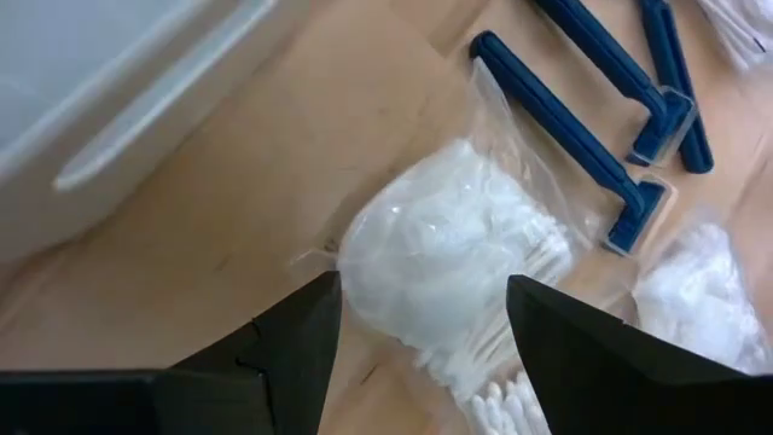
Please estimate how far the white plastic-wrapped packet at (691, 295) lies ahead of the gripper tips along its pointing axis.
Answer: Roughly 0.054 metres.
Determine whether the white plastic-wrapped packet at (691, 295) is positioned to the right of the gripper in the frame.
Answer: Yes
